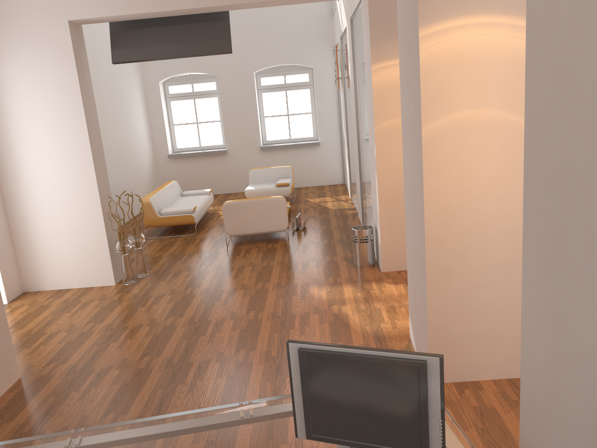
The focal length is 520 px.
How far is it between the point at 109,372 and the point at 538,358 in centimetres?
341

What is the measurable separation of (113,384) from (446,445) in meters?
2.88

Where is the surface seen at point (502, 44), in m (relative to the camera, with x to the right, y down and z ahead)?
(1.19, -1.05, 3.02)

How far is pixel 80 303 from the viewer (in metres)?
5.68

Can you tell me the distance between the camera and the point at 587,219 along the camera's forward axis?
1294 millimetres

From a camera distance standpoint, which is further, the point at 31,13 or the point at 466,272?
the point at 31,13

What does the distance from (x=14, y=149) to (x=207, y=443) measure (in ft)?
16.7

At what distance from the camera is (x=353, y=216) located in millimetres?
8593

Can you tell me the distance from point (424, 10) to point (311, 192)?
26.9 ft

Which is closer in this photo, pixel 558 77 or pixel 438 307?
pixel 558 77

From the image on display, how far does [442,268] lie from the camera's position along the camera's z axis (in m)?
3.35

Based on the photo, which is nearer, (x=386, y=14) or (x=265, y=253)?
(x=386, y=14)

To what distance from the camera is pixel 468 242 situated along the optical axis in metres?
3.31

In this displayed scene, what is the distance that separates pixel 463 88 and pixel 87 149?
14.2 feet

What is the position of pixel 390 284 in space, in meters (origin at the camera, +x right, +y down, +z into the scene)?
(0.97, 0.63, 5.44)

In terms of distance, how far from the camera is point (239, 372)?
392 centimetres

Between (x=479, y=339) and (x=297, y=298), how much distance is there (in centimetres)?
217

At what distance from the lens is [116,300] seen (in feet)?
18.6

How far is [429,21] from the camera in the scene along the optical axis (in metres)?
3.00

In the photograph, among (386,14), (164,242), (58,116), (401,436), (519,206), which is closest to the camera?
(401,436)

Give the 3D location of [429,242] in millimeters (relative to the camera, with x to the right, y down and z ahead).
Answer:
(842, 118, 3311)

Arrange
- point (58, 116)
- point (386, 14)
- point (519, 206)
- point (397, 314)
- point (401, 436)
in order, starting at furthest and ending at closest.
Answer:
point (58, 116) → point (386, 14) → point (397, 314) → point (519, 206) → point (401, 436)

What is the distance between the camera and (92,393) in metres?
3.81
